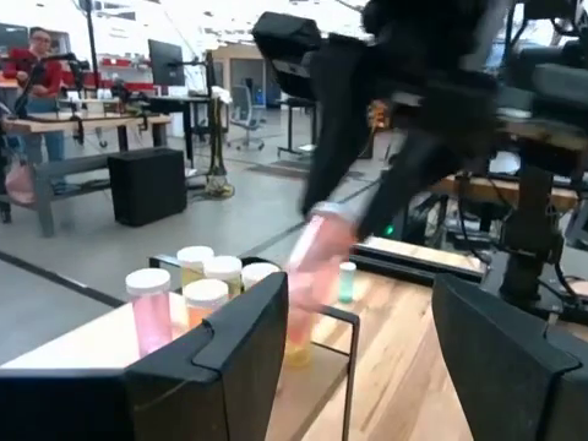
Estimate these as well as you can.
Prompt: Tell me which of the surface at (562, 310) and the surface at (177, 33) sits nearer to the lens.
Response: surface at (562, 310)

